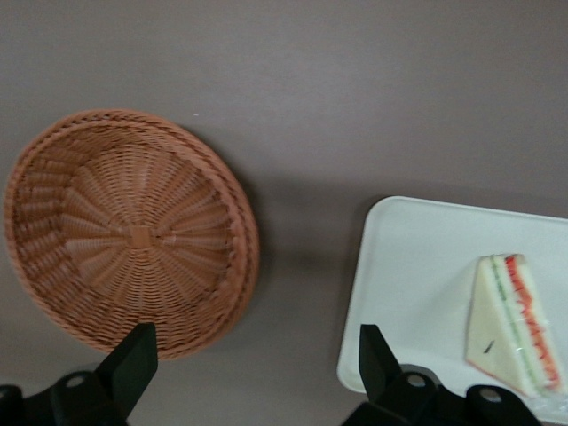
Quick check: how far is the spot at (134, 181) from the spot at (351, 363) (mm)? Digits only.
359
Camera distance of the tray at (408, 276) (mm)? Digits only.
419
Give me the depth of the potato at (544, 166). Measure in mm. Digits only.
Not in frame.
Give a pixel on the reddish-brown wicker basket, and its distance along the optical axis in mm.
(125, 229), 422 millimetres
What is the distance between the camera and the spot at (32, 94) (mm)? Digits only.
402
